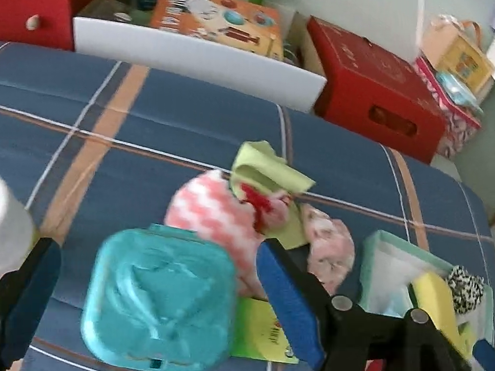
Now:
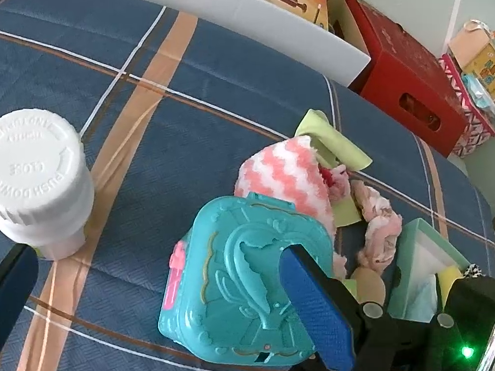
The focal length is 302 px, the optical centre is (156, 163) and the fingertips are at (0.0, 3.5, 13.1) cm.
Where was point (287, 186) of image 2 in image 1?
[202, 217]
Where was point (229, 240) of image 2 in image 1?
[121, 264]
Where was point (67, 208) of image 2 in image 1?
[2, 242]
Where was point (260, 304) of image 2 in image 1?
[149, 317]
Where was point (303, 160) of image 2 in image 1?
[215, 192]
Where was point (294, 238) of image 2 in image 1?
[185, 261]
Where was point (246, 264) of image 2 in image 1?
[136, 283]
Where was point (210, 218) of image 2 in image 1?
[109, 247]
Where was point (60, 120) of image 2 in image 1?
out of view
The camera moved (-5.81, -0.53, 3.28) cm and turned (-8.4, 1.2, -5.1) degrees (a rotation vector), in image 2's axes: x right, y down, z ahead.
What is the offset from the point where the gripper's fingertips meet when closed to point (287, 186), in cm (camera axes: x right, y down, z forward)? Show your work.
In image 1: (202, 217)
Lens distortion: too large to triangulate
Estimated depth: about 17.8 cm
Right of the camera: about 8.3 cm
Down from the camera: about 1.5 cm
From the fingertips = (right, down, depth) - fingertips = (8.3, 1.5, 17.8) - (0.0, 3.5, 13.1) = (8.3, -2.0, 4.7) cm
Would the fingertips close on that exact spot? no
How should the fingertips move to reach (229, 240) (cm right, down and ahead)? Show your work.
In image 1: (121, 264)
Lens distortion: small
With the camera's turn undone = (121, 264) rotated by (8.4, -1.2, 5.1) degrees = (109, 213)
Shift in x = 109 - 229 = -120 px
Pixels from centre = 109 - 156 = -47 px
Depth = (focal length * move right - pixels from centre * move ahead) / shift = (302 * (-5.81) - (-47) * 3.28) / (-120) = (-1754.62 - (-154.16)) / (-120) = -1600.46 / (-120) = 13.3 cm
Right of the camera: about 3.4 cm
Down from the camera: about 3.5 cm
From the fingertips = (right, down, depth) - fingertips = (3.4, 3.5, 13.3) - (0.0, 3.5, 13.1) = (3.4, 0.0, 0.2) cm
Would the fingertips close on that exact spot? maybe
